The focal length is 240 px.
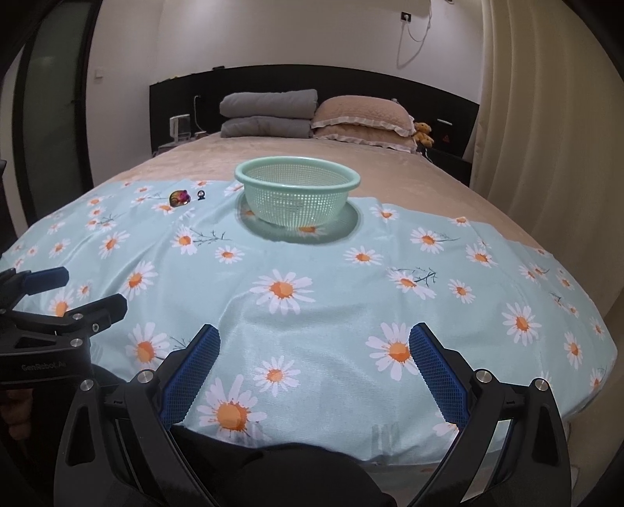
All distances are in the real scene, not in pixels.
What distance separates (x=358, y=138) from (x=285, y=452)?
1.573 meters

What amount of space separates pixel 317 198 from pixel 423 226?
20.9cm

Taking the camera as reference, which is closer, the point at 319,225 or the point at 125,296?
the point at 125,296

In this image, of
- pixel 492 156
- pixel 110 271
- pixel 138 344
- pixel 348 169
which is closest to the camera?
pixel 138 344

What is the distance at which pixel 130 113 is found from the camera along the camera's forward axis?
1.392 metres

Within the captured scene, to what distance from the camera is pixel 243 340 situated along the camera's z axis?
200 millimetres

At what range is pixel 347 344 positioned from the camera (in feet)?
0.672

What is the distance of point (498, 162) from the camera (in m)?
1.099

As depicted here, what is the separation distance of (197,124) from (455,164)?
2.140 m

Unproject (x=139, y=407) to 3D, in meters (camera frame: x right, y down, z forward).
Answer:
(-0.051, 0.044, 0.048)

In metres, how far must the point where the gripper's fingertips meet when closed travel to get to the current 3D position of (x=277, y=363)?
0.084

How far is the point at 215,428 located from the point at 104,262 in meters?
0.279

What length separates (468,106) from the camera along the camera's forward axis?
4.528 feet

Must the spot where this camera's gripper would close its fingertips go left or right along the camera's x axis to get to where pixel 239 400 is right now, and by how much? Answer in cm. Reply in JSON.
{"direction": "left", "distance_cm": 5.8}

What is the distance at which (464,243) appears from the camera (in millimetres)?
357

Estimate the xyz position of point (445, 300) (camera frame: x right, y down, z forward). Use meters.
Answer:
(0.158, 0.048, 0.247)

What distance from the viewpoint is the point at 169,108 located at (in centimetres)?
162.0

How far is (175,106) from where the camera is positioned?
1611 mm

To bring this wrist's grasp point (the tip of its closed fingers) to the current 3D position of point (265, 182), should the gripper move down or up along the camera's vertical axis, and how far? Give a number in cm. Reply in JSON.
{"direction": "up", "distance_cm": 13.8}

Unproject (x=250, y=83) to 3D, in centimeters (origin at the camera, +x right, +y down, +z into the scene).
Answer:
(-48.5, -141.1, 150.1)

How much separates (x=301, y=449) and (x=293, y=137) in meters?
1.533

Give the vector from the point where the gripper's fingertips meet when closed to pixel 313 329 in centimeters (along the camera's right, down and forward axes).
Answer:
(0.2, 2.7, 8.5)

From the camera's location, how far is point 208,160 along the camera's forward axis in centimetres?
74.0

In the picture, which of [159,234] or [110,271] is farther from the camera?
[159,234]

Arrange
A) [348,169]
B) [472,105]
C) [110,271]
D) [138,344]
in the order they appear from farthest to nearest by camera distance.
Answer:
[472,105], [348,169], [110,271], [138,344]

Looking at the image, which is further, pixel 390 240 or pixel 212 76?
pixel 212 76

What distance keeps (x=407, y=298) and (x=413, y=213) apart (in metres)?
0.260
